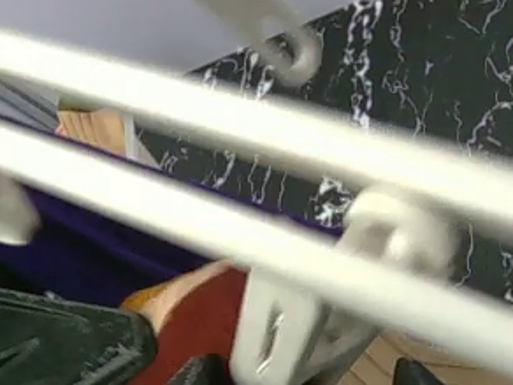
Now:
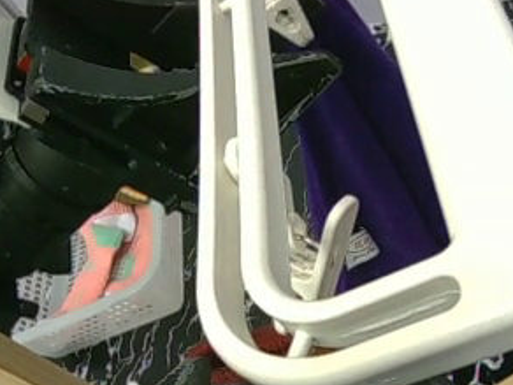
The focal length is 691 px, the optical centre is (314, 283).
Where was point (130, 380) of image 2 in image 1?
out of view
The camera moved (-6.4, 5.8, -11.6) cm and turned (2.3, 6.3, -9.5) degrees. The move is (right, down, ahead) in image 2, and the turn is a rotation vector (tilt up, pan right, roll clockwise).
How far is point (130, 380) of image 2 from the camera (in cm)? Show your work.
Match in image 1: out of view, so can't triangulate
Depth by eye: about 77.9 cm
